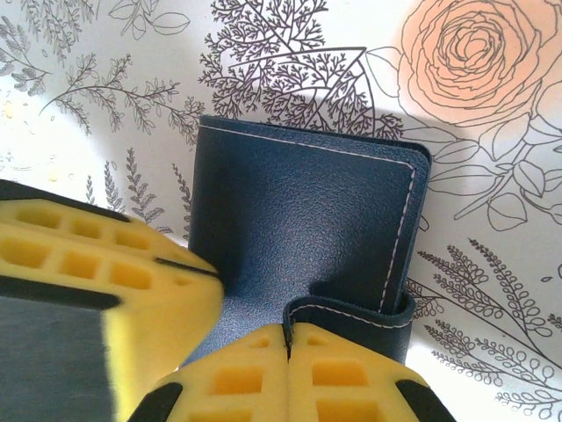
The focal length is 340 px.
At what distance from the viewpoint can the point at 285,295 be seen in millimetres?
105

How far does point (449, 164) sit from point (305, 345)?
6.0 centimetres

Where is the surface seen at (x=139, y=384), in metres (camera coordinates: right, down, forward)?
(-0.035, 0.042, 0.083)

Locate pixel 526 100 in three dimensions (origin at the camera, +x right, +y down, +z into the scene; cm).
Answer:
(5.8, -2.6, 8.1)

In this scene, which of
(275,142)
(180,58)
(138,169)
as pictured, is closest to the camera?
(275,142)

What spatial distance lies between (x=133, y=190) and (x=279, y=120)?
8.4cm

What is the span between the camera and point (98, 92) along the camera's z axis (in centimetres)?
16.3

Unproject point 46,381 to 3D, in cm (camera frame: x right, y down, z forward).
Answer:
(-5.0, 3.6, 7.2)

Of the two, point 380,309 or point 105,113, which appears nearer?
point 380,309

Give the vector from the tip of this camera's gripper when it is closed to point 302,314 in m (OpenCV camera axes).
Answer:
(0.004, -0.007, 0.003)

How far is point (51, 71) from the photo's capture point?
181mm

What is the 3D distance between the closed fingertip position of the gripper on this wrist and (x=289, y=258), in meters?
0.023

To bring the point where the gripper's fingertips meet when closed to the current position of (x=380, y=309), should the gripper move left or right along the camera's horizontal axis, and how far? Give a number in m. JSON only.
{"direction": "right", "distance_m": 0.025}

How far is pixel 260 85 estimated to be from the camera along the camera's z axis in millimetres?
117

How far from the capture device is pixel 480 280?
91 mm

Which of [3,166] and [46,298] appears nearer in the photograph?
[46,298]

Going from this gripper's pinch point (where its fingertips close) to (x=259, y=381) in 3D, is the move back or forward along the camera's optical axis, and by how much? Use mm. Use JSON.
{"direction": "back", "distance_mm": 22}

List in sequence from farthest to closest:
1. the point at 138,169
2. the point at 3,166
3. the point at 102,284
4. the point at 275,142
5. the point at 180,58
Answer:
the point at 3,166, the point at 138,169, the point at 180,58, the point at 275,142, the point at 102,284

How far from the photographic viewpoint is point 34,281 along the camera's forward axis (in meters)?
0.070

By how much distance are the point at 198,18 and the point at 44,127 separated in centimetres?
12.5

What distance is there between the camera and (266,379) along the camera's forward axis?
65mm

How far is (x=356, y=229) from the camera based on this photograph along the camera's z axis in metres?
0.091

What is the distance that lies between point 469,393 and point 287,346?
5.9 centimetres

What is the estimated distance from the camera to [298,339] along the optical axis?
80 mm

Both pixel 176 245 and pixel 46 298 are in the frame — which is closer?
pixel 46 298

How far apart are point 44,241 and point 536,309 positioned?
4.86 inches

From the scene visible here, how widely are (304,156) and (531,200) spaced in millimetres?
58
